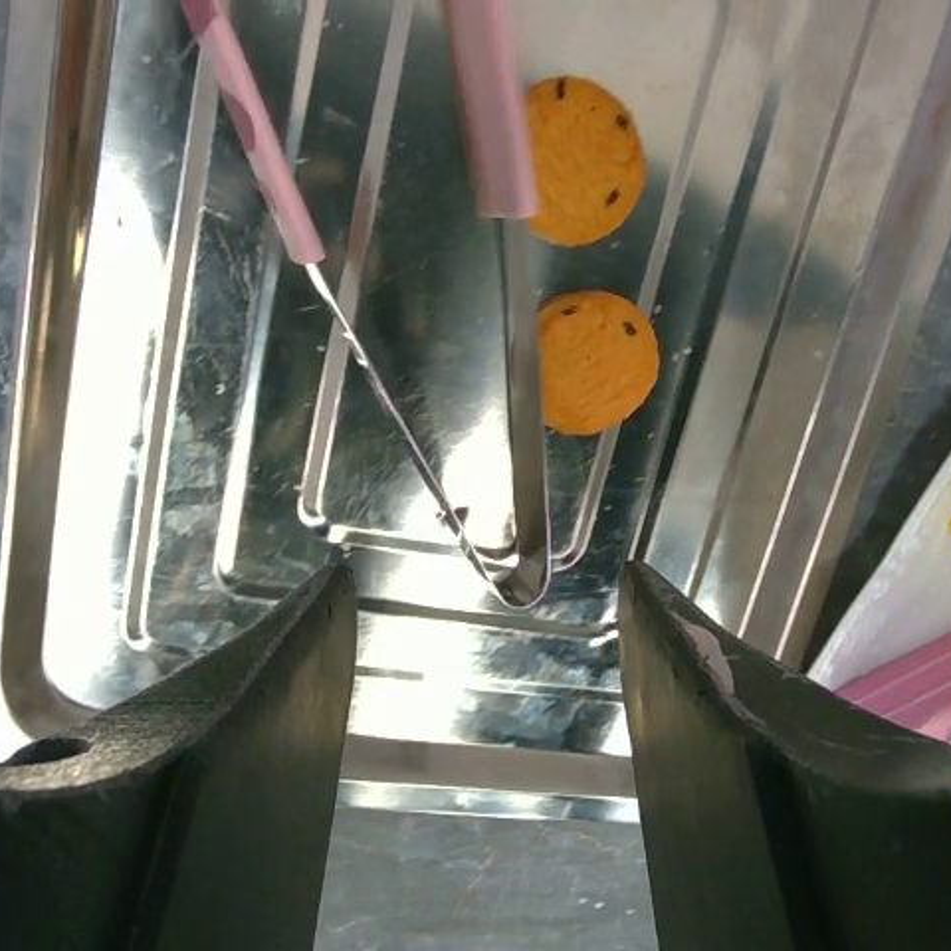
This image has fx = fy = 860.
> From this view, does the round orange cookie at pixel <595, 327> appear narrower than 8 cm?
yes
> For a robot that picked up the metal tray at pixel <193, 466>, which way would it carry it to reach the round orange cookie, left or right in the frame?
right
